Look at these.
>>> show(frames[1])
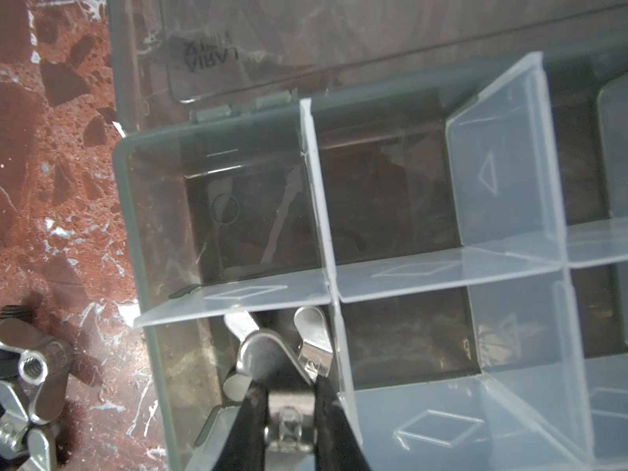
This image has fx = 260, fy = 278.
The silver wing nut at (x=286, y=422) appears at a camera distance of 70 millimetres.
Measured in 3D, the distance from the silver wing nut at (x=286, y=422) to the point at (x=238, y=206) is 101 millimetres.
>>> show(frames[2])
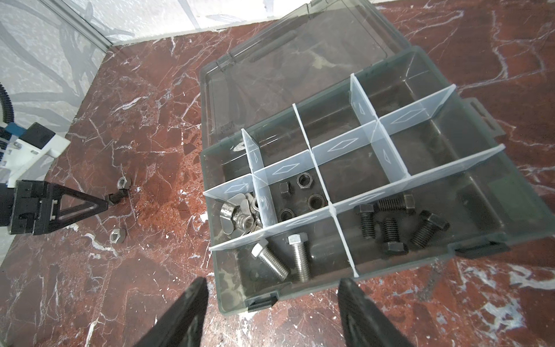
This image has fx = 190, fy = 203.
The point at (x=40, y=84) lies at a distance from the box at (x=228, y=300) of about 774 millimetres.
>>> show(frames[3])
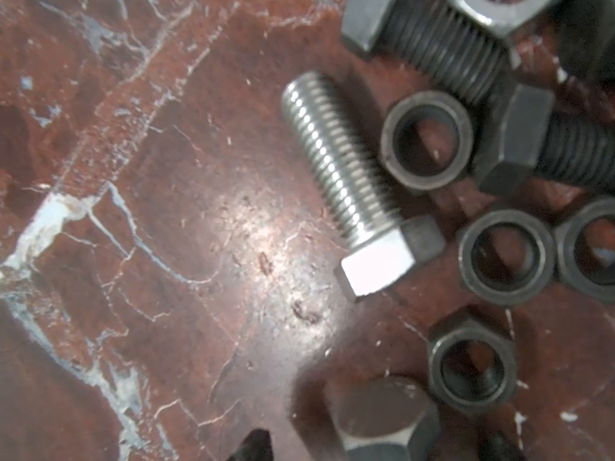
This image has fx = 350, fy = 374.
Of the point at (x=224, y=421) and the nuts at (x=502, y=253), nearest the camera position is the nuts at (x=502, y=253).
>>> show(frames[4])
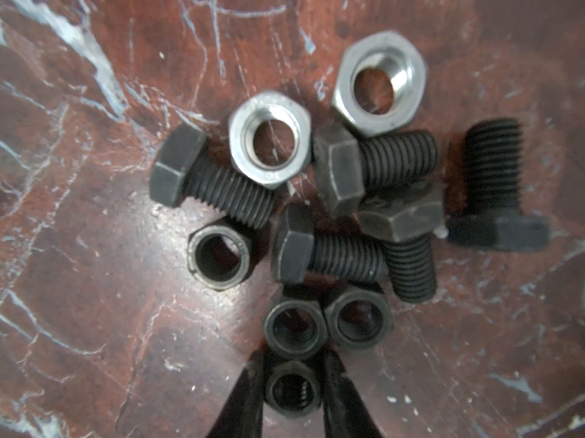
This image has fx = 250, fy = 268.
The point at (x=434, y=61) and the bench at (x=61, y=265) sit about 150 millimetres from each other.
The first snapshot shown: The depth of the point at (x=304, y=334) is 130 millimetres.
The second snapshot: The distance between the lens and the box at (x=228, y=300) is 226 millimetres.
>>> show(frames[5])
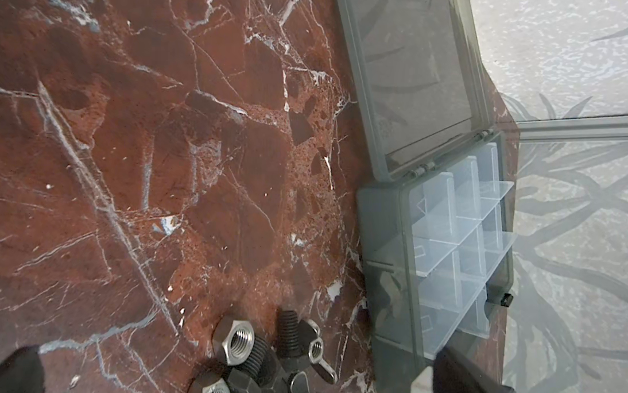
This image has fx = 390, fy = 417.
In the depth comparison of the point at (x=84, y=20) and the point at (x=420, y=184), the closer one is the point at (x=84, y=20).
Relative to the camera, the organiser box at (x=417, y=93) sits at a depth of 446 millimetres.
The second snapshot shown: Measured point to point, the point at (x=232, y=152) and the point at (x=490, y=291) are 318 millimetres apart.
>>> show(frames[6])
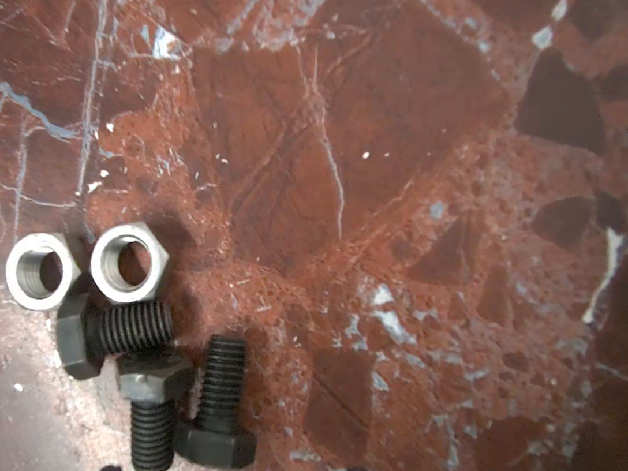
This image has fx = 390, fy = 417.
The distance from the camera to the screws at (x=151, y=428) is 104 millimetres.
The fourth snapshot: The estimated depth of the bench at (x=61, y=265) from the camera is 96 millimetres.
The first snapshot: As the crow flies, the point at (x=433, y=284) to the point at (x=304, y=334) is 66 millimetres.
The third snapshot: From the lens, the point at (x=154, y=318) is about 124 millimetres away.
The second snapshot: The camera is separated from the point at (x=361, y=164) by 247 millimetres.
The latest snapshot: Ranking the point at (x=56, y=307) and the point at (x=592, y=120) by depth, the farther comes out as the point at (x=592, y=120).
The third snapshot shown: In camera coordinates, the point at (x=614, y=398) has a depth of 75 millimetres.
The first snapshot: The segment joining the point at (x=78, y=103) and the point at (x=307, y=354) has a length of 182 millimetres.
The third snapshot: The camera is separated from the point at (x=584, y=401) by 78 millimetres.
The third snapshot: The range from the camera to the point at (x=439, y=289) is 89 millimetres.
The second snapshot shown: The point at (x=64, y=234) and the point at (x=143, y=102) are 321 millimetres apart.
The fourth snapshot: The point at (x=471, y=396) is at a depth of 96 millimetres.
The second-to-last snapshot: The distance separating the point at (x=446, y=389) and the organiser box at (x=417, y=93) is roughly 384 millimetres.
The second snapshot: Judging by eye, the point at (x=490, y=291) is 179 millimetres from the camera.
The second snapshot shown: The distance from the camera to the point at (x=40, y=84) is 546 millimetres.
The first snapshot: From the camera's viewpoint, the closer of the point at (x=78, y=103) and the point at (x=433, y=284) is the point at (x=433, y=284).
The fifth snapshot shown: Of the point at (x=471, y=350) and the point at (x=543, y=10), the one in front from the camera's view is the point at (x=471, y=350).
